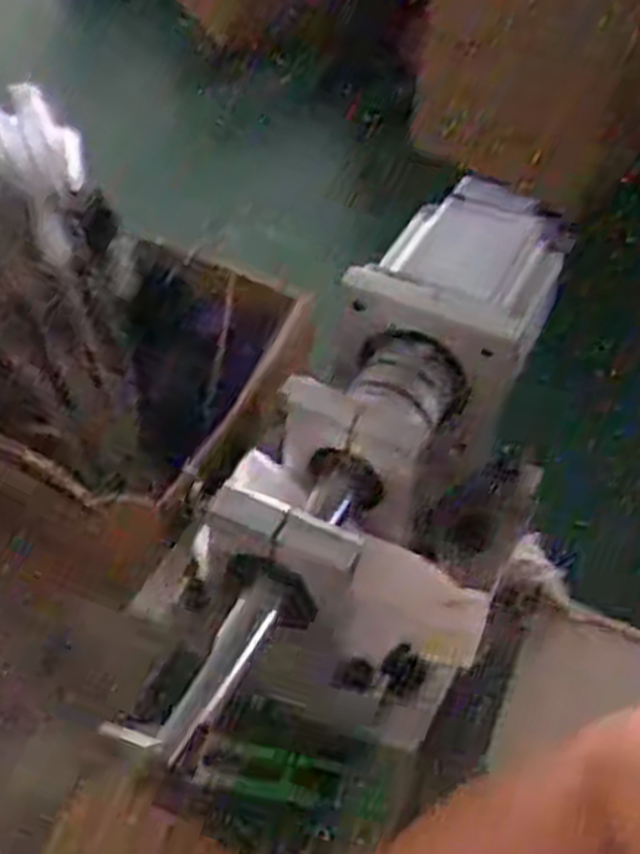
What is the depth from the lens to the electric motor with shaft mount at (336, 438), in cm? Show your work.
Edges: (447, 193), (175, 764)
Physical size across the line of sight: about 28.5 cm
Apparent size = sqrt((447 - 175)^2 + (764 - 193)^2) = 632 px
Focal length: about 1040 px
Depth = focal length * physical size / apparent size = 1040 * 28.5 / 632 = 46.9 cm
